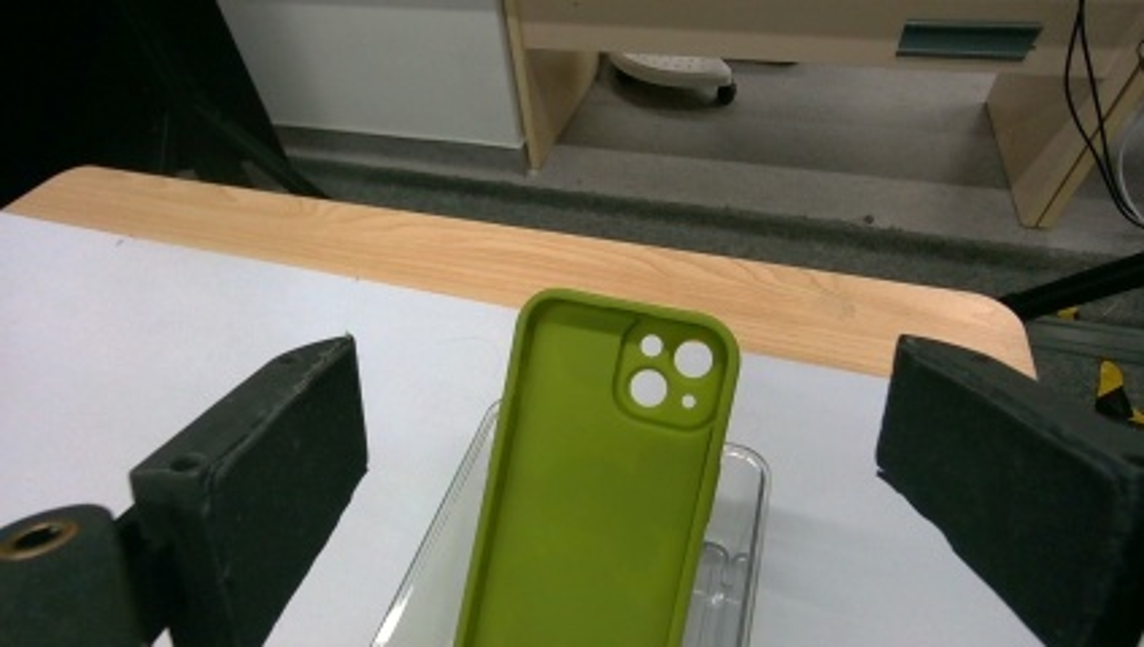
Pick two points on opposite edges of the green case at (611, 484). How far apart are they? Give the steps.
Actual size: about 7.4 cm
Endpoints: (493, 462), (710, 504)
Apparent size = sqrt((710 - 493)^2 + (504 - 462)^2) = 221 px
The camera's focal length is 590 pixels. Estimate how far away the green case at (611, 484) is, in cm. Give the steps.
Distance from the camera = focal length * actual size / apparent size = 590 * 7.4 / 221 = 19.8 cm
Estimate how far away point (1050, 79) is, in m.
1.261
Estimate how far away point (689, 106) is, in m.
1.750
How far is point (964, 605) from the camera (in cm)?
22.1
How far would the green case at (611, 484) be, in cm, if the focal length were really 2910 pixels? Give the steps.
Distance from the camera = focal length * actual size / apparent size = 2910 * 7.4 / 221 = 97.4 cm
